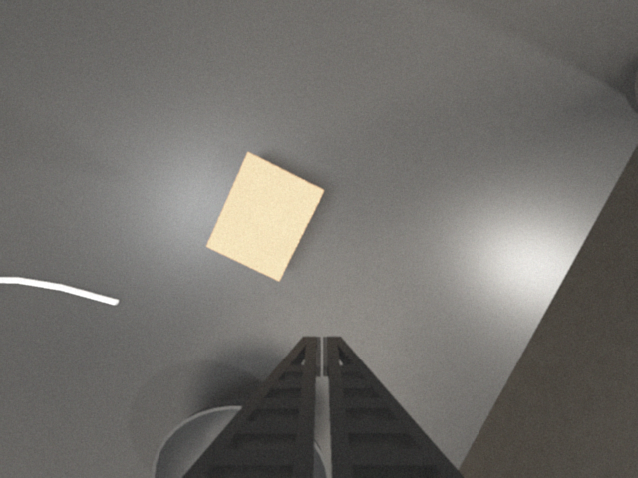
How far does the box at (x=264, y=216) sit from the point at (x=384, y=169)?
The estimated distance from the box at (x=264, y=216) to the point at (x=384, y=169) is 11.5 cm.

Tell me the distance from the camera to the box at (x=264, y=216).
The distance from the camera to the box at (x=264, y=216) comes out to 24.8 cm.

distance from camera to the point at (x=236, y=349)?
The camera is separated from the point at (x=236, y=349) by 30.6 cm.

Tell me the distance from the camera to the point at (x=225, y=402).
The distance between the lens and the point at (x=225, y=402) is 27.1 cm.

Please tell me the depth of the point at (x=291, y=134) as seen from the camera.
In this image, the depth of the point at (x=291, y=134) is roughly 26.8 cm.

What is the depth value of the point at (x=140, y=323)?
In this image, the depth of the point at (x=140, y=323) is roughly 30.1 cm.

